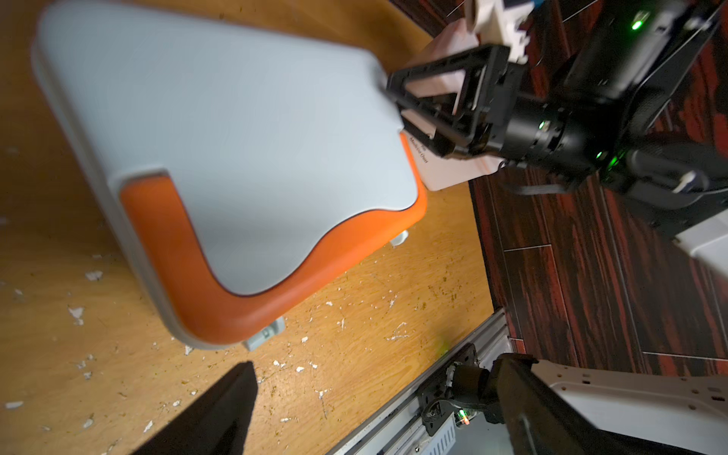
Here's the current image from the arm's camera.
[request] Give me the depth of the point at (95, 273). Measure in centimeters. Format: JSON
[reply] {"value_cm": 19.0}
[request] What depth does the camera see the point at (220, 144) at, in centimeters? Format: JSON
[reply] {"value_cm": 13.1}
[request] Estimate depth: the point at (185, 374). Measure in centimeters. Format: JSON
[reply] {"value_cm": 21.6}
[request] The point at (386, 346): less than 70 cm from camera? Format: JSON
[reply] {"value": true}
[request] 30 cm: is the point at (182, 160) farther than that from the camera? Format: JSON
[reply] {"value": false}
